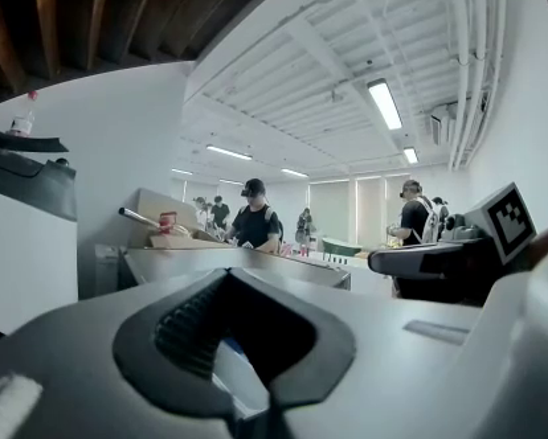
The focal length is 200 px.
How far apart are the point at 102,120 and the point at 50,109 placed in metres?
0.400

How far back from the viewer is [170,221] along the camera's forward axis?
102.1 centimetres

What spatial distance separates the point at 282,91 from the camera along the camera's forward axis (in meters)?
2.319

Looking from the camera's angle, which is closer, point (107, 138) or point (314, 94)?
point (107, 138)

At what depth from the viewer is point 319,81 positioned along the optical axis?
209.1 cm

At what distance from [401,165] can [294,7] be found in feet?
17.400

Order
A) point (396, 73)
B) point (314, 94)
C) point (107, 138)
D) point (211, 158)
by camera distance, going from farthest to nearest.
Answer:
point (211, 158)
point (314, 94)
point (396, 73)
point (107, 138)

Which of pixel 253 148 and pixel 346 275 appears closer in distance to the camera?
pixel 346 275

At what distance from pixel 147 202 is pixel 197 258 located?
1045mm

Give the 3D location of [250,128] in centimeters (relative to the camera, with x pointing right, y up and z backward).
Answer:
(-38.0, 164.2, -335.0)

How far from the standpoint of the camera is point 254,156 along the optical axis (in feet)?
14.363

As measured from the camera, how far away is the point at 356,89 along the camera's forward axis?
1959 mm

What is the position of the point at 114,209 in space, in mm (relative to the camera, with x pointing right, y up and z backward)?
(-1204, 22, -1226)

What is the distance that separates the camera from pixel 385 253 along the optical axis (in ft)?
0.729

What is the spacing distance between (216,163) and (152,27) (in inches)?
138.45

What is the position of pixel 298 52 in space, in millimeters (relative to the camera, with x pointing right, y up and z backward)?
(339, 1661, -1604)

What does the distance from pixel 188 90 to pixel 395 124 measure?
276.4 cm

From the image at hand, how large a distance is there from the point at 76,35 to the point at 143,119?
840mm

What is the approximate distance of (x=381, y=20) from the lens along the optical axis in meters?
1.141

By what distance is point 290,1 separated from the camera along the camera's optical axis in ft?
2.779

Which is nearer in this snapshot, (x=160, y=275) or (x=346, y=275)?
(x=160, y=275)

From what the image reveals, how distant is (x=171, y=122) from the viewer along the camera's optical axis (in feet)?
4.843

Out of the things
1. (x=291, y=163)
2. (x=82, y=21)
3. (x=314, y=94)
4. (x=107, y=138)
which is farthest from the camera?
(x=291, y=163)
